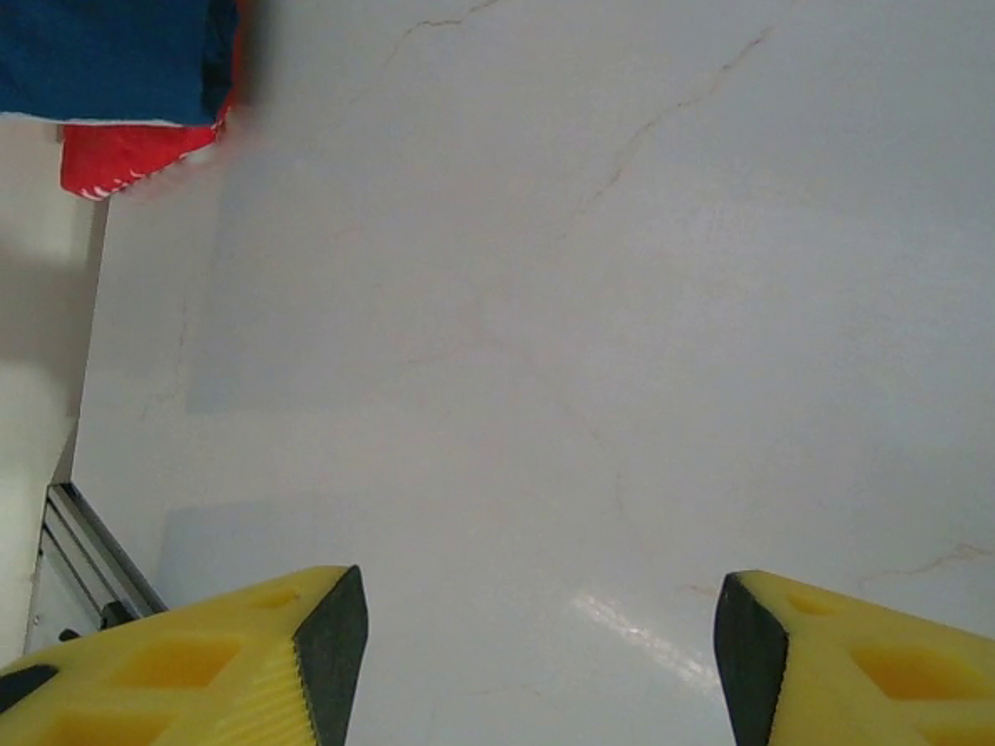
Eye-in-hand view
> Should the hand be moved left or right to match up with the navy cloth seen at (106,42)?
Left.
> In the gripper's frame, where vertically is the navy cloth seen at (106,42) compared with the gripper's line of pointing?
0.070 meters up.
